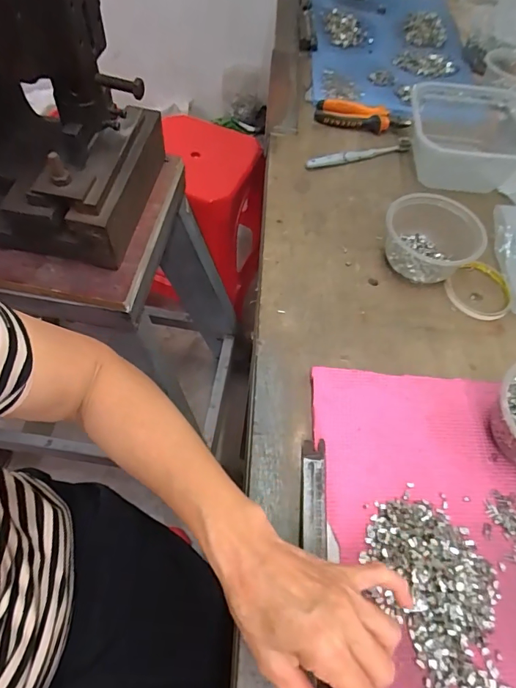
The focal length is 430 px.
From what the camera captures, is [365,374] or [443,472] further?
[365,374]

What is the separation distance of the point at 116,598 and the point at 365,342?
403 mm

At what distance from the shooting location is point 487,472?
39.8 centimetres

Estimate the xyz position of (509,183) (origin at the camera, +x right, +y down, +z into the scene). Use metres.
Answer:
(0.358, -0.229, 0.606)

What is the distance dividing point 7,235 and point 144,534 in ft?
1.33

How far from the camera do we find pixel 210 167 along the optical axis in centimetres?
99.4

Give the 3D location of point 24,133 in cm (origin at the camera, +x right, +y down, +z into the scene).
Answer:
(-25.3, -22.7, 46.1)

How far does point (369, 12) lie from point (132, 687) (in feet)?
3.82

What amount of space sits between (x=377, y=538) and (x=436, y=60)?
2.717ft

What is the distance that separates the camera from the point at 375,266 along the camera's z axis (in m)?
0.53

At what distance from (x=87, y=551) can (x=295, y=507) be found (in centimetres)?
28.6

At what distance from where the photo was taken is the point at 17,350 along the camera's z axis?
28.7 centimetres

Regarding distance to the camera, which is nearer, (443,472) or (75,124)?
(443,472)

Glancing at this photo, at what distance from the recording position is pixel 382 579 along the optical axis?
0.30 meters

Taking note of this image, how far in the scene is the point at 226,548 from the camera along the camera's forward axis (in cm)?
29.1

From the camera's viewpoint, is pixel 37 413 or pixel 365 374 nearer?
pixel 37 413

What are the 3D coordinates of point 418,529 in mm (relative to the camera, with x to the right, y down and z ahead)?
(133, 154, 354)

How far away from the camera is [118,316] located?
0.55 m

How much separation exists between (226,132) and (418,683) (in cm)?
106.2

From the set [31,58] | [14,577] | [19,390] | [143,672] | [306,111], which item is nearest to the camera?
[19,390]

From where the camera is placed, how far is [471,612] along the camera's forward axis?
0.33 meters

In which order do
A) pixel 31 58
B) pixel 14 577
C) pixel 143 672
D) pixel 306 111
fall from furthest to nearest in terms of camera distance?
pixel 306 111
pixel 143 672
pixel 31 58
pixel 14 577

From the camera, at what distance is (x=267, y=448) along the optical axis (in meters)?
0.41
